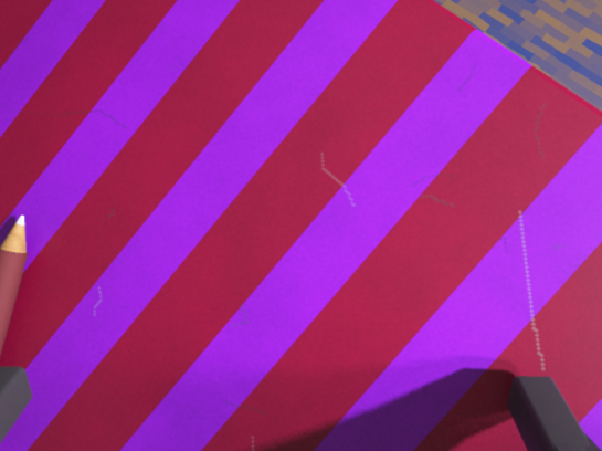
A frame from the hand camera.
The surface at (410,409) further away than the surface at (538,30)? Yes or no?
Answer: no
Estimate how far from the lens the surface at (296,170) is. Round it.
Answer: 5 in
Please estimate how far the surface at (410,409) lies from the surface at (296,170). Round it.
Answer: 3 in
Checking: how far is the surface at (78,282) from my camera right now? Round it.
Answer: 6 in
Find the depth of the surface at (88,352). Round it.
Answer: 6 in
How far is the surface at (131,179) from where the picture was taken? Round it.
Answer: 6 in
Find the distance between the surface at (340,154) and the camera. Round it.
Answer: 5 in
